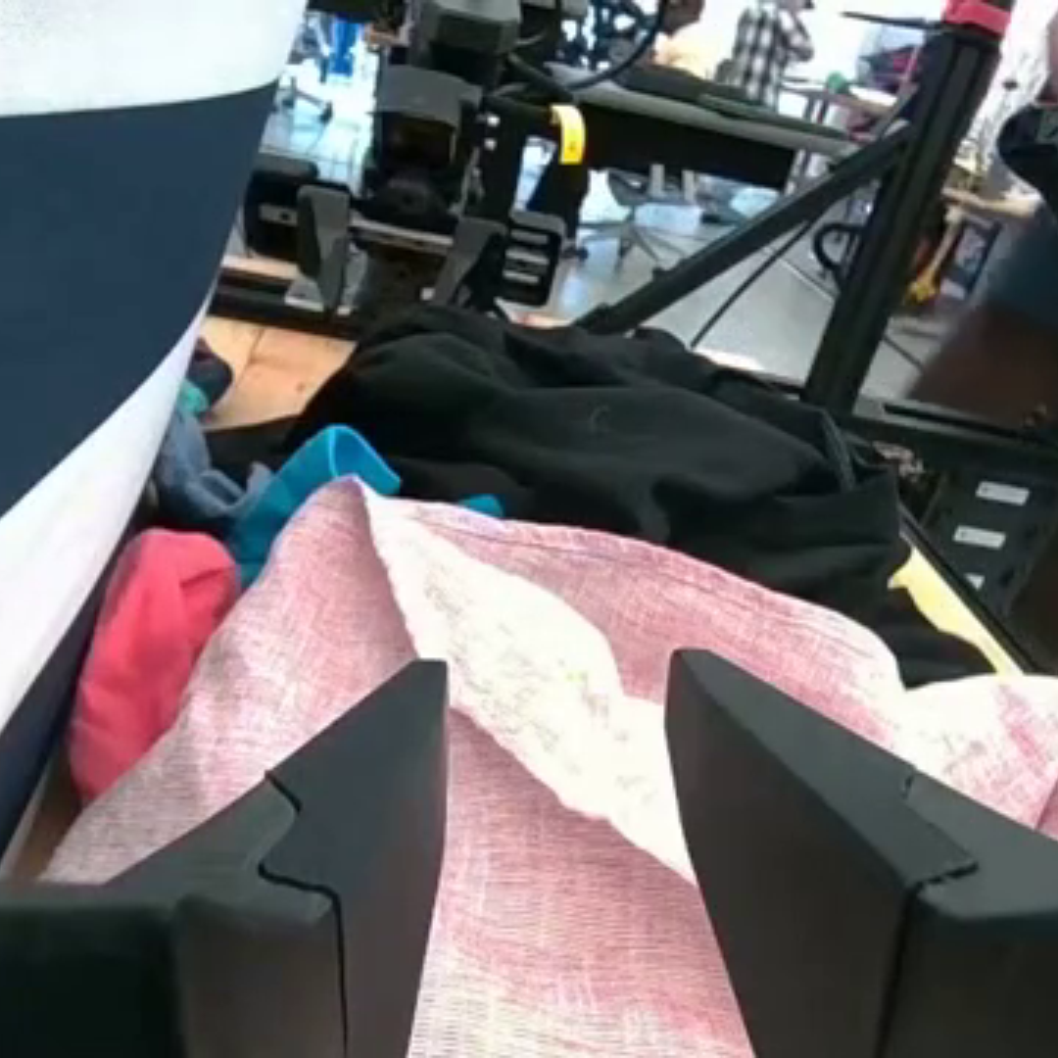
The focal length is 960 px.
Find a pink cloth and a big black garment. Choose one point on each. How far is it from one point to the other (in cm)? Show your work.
Pink cloth: at (171, 589), depth ~ 30.8 cm
Big black garment: at (624, 439), depth ~ 40.1 cm
Difference in the image plane ~ 17.1 cm
Depth difference = 40.1 - 30.8 = 9.3 cm
Straight-line distance = sqrt(difference in the image plane**2 + depth difference**2) = sqrt(17.1**2 + 9.3**2) = 19.5 cm
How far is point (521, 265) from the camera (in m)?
0.568
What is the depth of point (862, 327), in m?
0.769
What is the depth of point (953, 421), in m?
0.818
